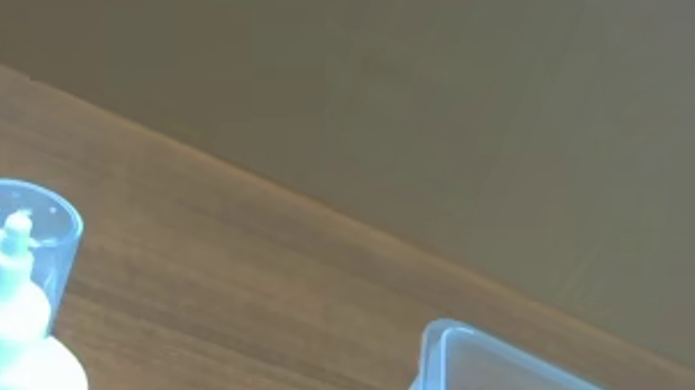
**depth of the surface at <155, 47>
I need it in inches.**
about 22.8 inches

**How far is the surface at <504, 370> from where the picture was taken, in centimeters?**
about 32.9 centimeters

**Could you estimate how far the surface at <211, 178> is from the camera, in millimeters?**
about 581 millimeters

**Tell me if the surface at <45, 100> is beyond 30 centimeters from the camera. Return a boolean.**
true

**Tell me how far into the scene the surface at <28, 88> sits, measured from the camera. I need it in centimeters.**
about 57.3 centimeters

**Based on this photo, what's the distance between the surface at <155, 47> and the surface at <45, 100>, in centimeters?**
about 9.2 centimeters

